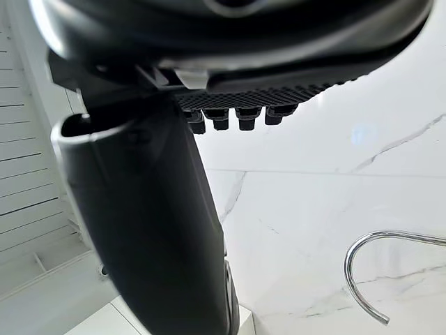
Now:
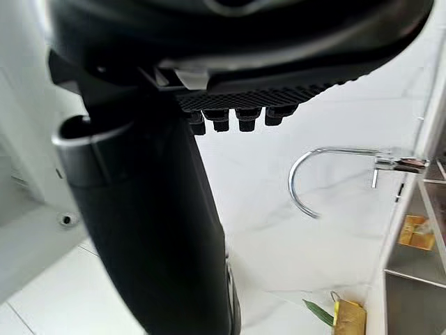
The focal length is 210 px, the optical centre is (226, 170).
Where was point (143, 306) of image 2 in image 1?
on the gripper
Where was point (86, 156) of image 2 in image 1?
on the gripper
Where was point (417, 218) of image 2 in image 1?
out of view
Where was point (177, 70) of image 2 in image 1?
on the gripper
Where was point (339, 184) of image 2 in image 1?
[411, 276]
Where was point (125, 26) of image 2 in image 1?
on the gripper
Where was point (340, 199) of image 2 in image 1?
[414, 296]
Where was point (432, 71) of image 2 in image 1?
out of view
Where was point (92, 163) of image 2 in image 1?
on the gripper
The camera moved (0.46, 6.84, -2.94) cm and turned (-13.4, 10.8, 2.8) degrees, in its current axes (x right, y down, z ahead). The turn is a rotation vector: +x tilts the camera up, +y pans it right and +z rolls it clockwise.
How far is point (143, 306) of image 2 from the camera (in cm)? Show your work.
Match in image 1: it moves with the camera, so can't triangulate
Estimated depth ≈ 5.5 cm
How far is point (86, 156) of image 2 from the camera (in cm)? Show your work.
Match in image 1: it moves with the camera, so can't triangulate
Estimated depth ≈ 4.3 cm
